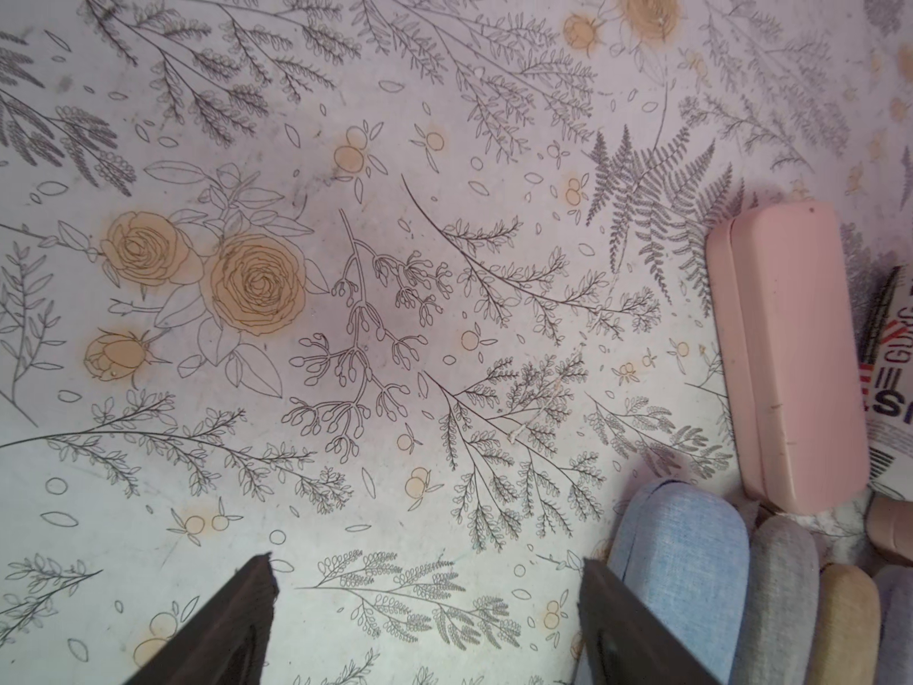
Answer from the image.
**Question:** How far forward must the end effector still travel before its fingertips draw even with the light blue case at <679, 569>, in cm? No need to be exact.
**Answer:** Estimated 6 centimetres.

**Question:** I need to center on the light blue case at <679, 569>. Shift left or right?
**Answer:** right

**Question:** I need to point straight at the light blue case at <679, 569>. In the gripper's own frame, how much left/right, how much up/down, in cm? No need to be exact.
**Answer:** Move 11 centimetres right and 8 centimetres down.

